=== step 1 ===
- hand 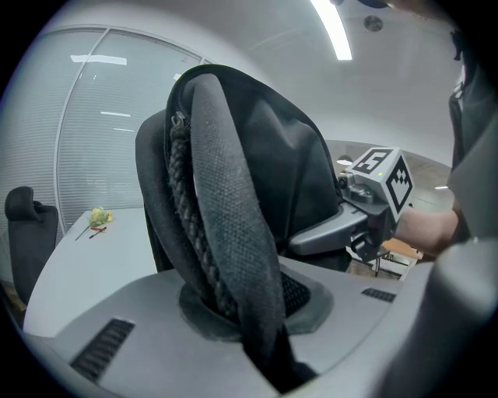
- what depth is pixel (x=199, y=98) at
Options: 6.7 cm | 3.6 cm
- 6.7 cm
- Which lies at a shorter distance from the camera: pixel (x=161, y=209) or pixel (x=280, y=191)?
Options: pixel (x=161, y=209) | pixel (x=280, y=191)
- pixel (x=161, y=209)
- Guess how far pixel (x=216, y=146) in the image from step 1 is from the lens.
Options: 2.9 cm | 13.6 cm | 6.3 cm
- 6.3 cm
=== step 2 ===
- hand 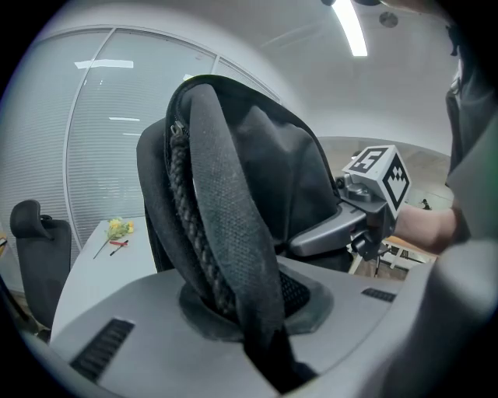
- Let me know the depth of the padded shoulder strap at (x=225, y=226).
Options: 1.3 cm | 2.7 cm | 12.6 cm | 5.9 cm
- 5.9 cm
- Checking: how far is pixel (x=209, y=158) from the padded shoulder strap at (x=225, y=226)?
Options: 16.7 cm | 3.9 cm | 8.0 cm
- 3.9 cm
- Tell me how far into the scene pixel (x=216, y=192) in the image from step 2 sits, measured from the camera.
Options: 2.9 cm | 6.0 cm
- 6.0 cm
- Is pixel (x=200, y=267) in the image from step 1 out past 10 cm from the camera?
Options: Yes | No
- No
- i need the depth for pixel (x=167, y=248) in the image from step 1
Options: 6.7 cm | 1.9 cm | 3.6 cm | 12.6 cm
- 6.7 cm
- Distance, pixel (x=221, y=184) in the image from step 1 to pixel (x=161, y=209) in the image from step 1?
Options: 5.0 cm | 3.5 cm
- 5.0 cm
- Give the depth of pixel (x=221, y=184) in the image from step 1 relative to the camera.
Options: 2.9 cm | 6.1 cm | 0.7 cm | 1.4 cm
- 6.1 cm
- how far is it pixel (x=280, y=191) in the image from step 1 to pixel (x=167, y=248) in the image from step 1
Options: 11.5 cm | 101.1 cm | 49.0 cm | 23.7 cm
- 11.5 cm
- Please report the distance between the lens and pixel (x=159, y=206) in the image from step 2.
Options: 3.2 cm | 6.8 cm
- 6.8 cm
